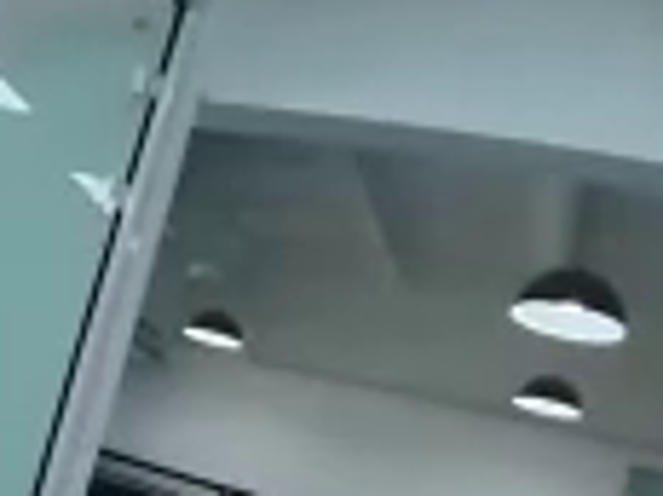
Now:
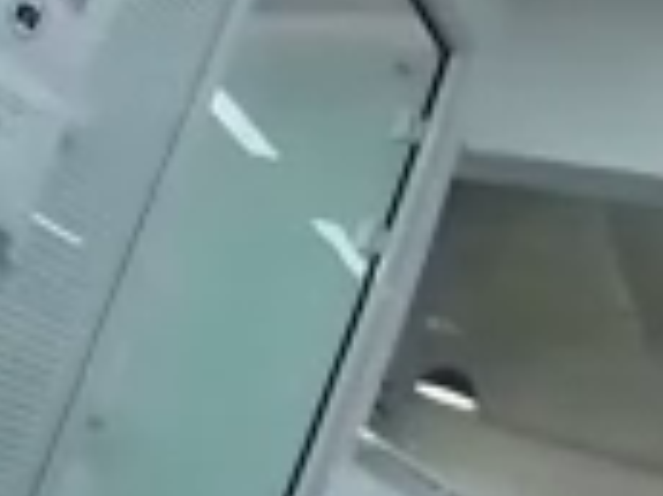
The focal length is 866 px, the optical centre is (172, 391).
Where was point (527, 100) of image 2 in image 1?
[263, 50]
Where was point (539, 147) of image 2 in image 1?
[277, 97]
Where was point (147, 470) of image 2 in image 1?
out of view
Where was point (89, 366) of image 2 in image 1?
out of view
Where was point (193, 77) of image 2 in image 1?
out of view
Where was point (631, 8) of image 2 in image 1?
out of view
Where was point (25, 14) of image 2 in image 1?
out of view
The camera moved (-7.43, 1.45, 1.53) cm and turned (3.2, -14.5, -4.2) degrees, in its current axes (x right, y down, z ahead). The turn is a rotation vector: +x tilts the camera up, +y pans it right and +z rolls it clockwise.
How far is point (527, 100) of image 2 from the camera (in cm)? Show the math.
Match in image 1: (263, 50)
Lens distortion: too large to triangulate
Estimated depth ≈ 237.5 cm
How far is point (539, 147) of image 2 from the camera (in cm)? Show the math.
Match in image 1: (277, 97)
Lens distortion: too large to triangulate
Estimated depth ≈ 232.1 cm
